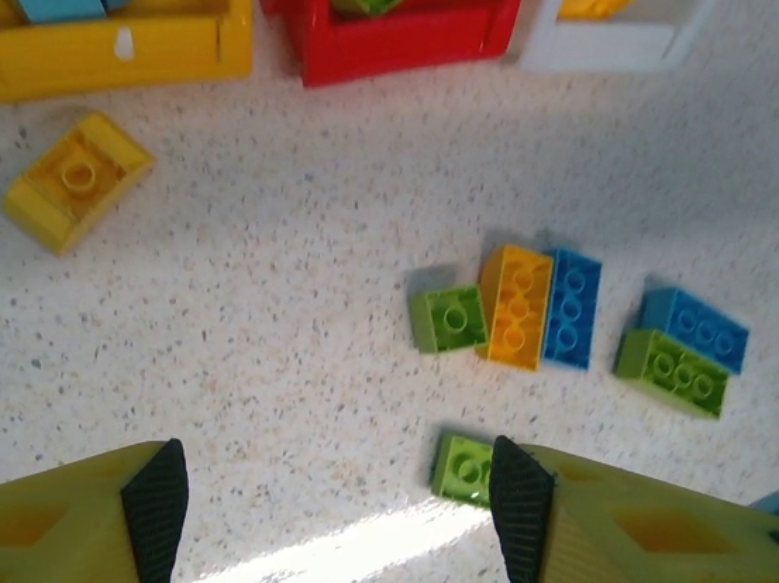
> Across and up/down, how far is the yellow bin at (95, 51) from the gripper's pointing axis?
10.3 cm left and 5.1 cm up
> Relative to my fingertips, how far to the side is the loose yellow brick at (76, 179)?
11.4 cm left
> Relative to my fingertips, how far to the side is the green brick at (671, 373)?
19.6 cm right
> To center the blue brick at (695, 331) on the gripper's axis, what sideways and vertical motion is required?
21.4 cm right and 11.0 cm down
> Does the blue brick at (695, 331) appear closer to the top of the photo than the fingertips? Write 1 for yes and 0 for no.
1
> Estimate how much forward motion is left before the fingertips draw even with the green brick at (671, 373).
roughly 19.5 cm
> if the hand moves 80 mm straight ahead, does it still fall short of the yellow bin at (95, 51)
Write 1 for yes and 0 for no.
1
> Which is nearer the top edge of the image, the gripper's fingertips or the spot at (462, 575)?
the gripper's fingertips
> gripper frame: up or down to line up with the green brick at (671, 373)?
down
